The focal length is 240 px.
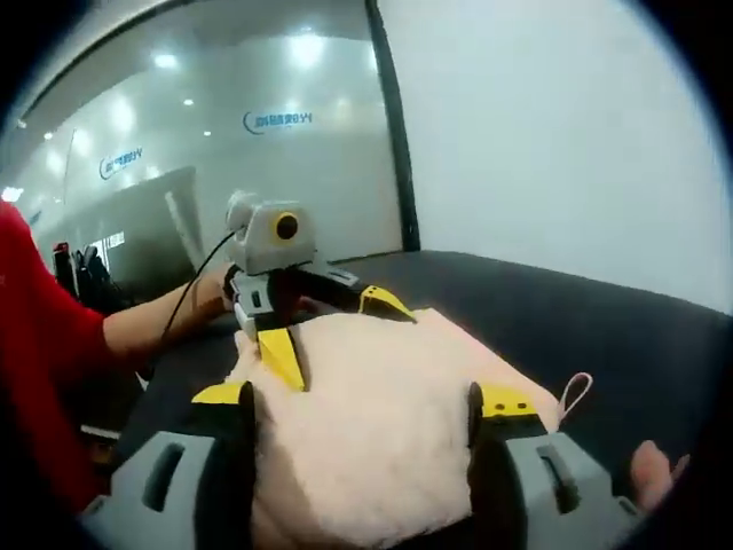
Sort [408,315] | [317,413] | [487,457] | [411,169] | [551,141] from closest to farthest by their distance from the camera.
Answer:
[487,457] → [317,413] → [408,315] → [551,141] → [411,169]

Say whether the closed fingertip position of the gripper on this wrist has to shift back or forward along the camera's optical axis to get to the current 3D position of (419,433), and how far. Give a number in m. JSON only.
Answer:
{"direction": "back", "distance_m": 0.038}

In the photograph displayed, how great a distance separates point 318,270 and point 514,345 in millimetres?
205

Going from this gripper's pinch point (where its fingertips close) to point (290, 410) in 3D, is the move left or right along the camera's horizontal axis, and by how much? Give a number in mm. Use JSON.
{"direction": "left", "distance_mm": 50}

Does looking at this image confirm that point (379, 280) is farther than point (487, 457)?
Yes

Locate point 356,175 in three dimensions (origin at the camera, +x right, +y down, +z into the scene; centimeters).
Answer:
(-3.2, -36.1, 83.4)

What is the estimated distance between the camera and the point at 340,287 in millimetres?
226

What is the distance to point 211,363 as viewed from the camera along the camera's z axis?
0.685 ft

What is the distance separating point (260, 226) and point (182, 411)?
177 mm

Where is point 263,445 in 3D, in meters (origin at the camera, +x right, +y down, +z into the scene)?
(-0.046, 0.077, 0.082)

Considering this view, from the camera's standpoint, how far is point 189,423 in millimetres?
58

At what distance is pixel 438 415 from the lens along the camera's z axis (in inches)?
3.88

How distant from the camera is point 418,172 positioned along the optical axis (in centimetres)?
81.7

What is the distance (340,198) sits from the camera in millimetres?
832

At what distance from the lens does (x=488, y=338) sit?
211 millimetres

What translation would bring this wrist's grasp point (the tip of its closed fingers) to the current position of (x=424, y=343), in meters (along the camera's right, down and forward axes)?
(0.031, -0.006, 0.037)

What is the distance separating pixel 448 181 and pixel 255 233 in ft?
2.143

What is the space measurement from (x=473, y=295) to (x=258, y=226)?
0.303m

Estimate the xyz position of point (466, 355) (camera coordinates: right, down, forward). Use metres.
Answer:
(0.069, 0.056, 0.149)

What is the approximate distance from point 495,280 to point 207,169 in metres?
0.891

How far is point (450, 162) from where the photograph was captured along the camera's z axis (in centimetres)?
64.6

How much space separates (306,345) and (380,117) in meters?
0.939

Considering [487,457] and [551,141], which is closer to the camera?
[487,457]

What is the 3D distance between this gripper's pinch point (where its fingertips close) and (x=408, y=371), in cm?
1.5

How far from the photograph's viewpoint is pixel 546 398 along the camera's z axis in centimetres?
9.9

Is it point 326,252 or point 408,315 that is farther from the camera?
point 326,252

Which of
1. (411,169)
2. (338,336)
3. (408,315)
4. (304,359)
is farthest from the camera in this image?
(411,169)
